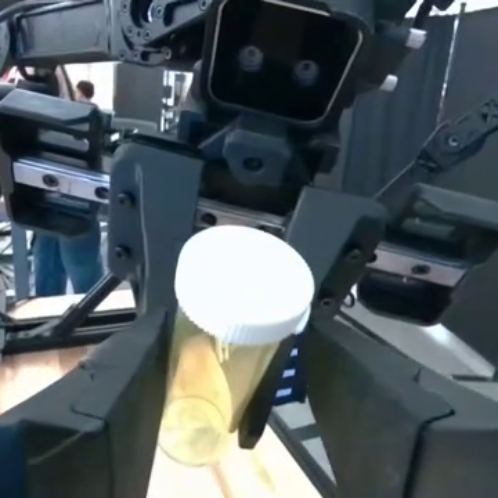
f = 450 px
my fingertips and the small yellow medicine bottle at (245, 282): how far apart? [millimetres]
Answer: 19 millimetres
